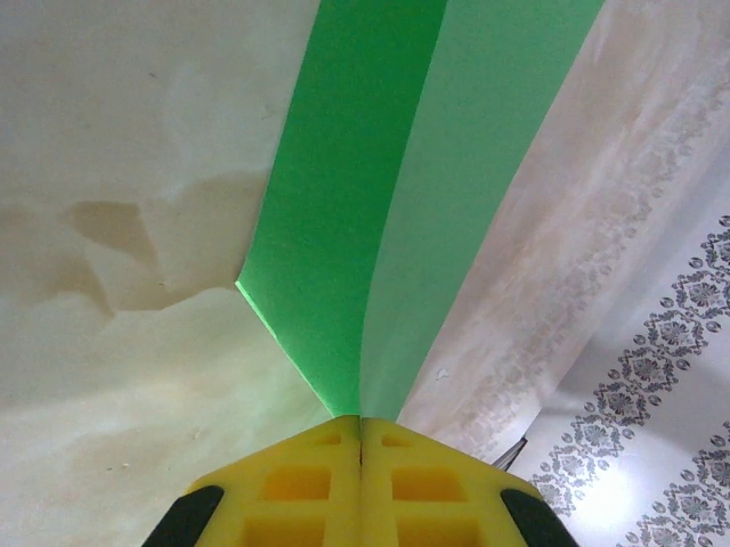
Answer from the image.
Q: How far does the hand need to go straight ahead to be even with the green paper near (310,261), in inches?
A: 0.5 inches
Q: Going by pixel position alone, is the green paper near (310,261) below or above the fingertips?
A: above
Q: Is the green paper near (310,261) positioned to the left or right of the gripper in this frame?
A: left
